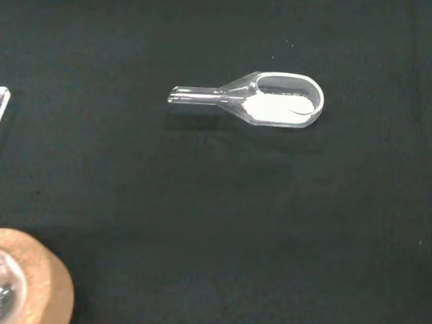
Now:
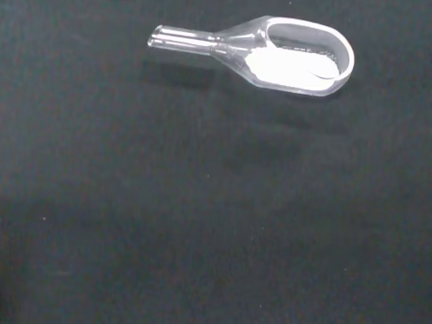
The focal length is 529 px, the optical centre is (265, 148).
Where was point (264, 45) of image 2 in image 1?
[255, 93]
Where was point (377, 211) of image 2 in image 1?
[350, 209]
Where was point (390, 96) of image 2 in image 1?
[354, 122]
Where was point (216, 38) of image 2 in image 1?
[220, 92]
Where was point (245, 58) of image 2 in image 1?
[242, 104]
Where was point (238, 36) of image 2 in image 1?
[236, 89]
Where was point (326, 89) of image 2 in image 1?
[305, 122]
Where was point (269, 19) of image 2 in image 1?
[258, 74]
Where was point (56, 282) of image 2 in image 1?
[120, 283]
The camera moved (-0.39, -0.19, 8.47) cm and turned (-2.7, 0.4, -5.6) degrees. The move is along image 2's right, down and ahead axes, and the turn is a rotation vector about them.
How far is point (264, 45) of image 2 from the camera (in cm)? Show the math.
Same point in image 1: (255, 93)
Lens distortion: small
Without the rotation = (255, 93) rotated by (2.7, -0.4, 5.6) degrees = (258, 67)
Disparity in y = 67 - 45 = 22 px
Pixels from centre = 67 - 148 = -81 px
Depth = (focal length * move down - pixels from centre * move ahead) / disparity = (529 * (-0.19) - (-81) * 8.47) / 22 = (-100.51 - (-686.07)) / 22 = 585.56 / 22 = 26.6 cm
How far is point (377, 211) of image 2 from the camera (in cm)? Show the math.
Same point in image 1: (350, 209)
Lens distortion: small
Without the rotation = (350, 209) rotated by (2.7, -0.4, 5.6) degrees = (341, 192)
Disparity in x = 341 - 377 = -36 px
Pixels from centre = 341 - 265 = 76 px
Depth = (focal length * move right - pixels from centre * move ahead) / disparity = (529 * (-0.39) - 76 * 8.47) / (-36) = (-206.31 - 643.72) / (-36) = -850.03 / (-36) = 23.6 cm
